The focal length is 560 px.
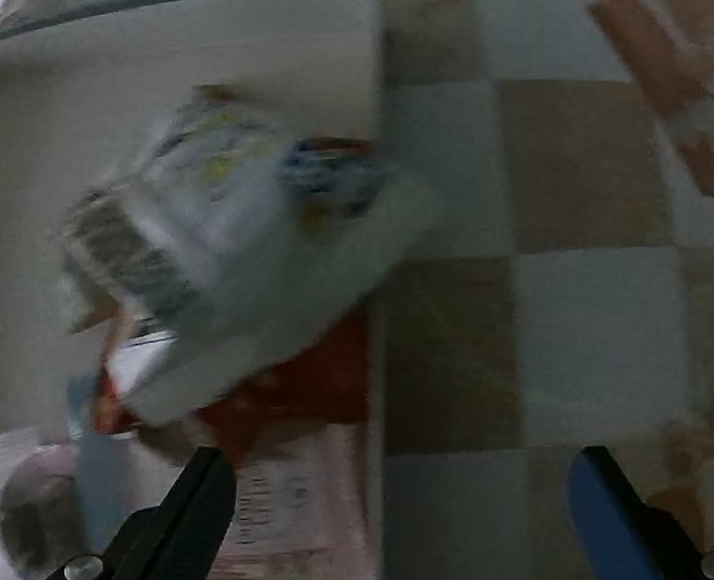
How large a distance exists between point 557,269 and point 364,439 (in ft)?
0.279

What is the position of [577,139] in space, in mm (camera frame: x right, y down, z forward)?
(78, -55, 184)

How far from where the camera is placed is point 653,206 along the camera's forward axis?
0.178 m

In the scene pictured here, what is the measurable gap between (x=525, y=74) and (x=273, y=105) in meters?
0.093

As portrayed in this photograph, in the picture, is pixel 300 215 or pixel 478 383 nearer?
pixel 300 215

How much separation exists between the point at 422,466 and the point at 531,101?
0.437 feet

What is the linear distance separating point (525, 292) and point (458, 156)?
0.052 meters

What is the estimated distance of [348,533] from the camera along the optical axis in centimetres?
16.9

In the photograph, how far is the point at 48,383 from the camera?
192 millimetres

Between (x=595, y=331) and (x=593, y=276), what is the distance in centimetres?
1.9

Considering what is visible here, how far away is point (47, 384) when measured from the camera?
0.629ft

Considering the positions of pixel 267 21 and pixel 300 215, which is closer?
pixel 300 215

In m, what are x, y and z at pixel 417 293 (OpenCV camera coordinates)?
(0.020, 0.001, 0.183)

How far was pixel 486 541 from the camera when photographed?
6.74 inches

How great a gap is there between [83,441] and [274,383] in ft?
0.240

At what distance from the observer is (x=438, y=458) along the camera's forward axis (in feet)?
0.578

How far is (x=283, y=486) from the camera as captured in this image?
16.9cm

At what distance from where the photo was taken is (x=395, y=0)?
0.647 ft

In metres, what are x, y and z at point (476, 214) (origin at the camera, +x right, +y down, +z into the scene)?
(0.040, -0.026, 0.184)

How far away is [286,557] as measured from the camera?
17.0 cm
